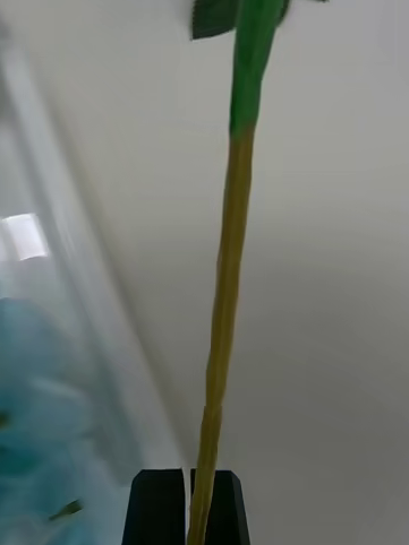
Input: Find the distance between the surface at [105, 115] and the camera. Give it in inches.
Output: 10.2 in
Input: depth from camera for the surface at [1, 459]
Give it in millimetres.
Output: 176 mm
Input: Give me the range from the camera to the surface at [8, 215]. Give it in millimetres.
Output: 224 mm
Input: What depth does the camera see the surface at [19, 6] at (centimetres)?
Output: 26.5 cm
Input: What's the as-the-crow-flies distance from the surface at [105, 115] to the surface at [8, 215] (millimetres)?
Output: 84 mm
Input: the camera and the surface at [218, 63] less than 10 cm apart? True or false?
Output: false
